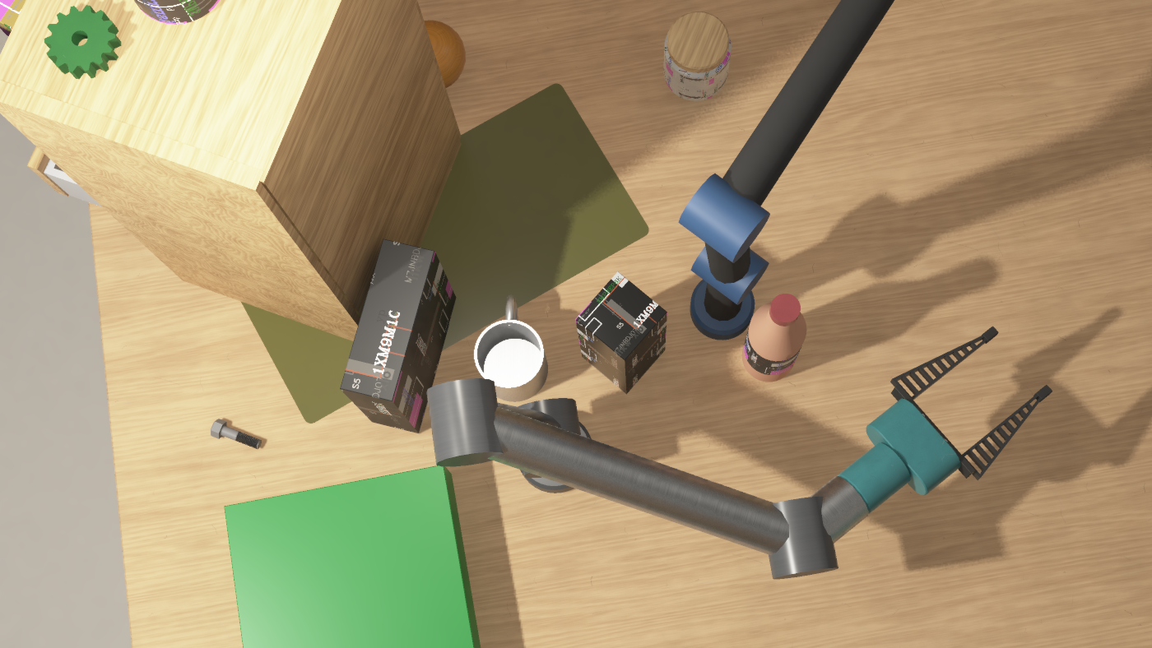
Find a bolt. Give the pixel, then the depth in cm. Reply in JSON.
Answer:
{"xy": [233, 434], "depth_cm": 183.3}

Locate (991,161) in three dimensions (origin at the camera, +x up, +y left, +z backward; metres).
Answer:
(0.189, -0.484, -1.886)

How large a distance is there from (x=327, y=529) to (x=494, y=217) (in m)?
0.415

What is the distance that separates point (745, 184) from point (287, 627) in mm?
704

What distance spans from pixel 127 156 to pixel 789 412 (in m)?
0.818

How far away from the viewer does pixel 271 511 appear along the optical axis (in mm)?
1748

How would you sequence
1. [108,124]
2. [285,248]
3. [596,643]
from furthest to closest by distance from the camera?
1. [596,643]
2. [285,248]
3. [108,124]

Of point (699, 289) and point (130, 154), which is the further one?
point (699, 289)

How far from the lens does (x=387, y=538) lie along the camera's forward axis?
68.38 inches

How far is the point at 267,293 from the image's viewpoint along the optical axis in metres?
1.756

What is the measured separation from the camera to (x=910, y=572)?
5.846 feet

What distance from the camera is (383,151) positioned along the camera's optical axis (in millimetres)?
1601

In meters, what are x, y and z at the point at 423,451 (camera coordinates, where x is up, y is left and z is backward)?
(-0.145, 0.173, -1.835)

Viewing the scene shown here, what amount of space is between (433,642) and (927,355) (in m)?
0.639

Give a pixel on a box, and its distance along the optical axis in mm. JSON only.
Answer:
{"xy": [622, 332], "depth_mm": 1665}

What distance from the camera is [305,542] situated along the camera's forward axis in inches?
68.48

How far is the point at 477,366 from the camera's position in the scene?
1.768m

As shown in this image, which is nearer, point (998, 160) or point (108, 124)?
point (108, 124)

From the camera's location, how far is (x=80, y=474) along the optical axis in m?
2.708
